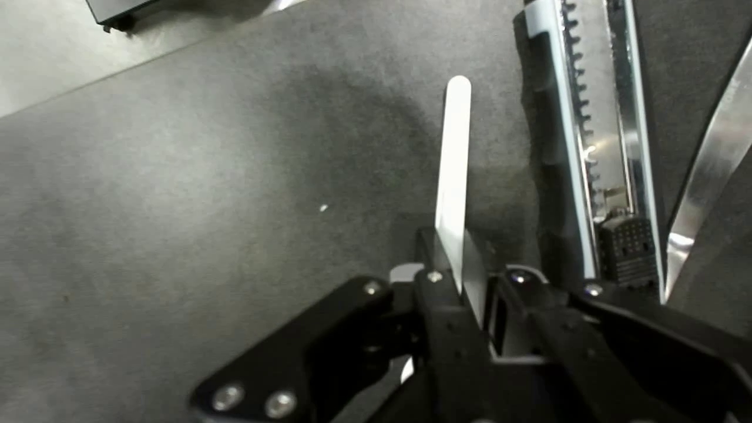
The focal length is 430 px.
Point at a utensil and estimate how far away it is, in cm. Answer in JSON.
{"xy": [454, 135], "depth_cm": 15.9}
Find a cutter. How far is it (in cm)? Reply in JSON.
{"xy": [604, 135], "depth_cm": 14.1}
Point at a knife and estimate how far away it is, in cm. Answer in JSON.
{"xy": [716, 147], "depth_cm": 16.0}
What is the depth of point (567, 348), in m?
0.090
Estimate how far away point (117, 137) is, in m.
0.162
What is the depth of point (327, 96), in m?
0.158
